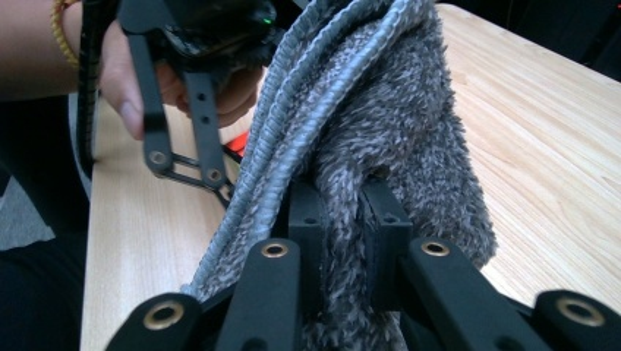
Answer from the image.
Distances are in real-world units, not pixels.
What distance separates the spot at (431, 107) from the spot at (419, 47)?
Approximately 18 mm.
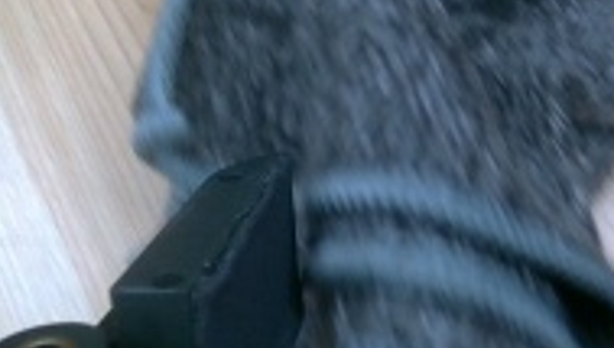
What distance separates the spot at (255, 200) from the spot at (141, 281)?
Approximately 18 mm.
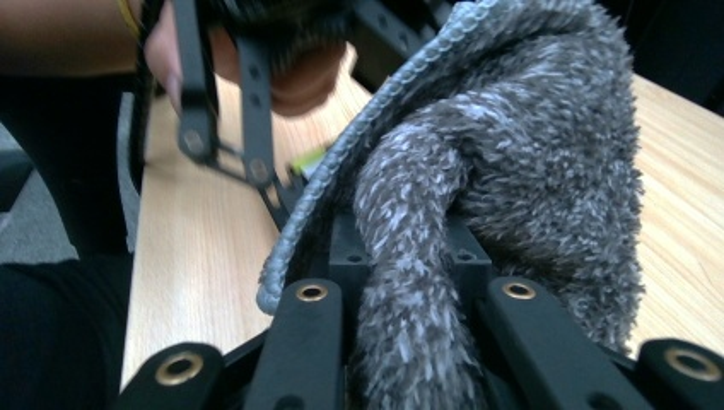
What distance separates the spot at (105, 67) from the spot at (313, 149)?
Approximately 157 mm.
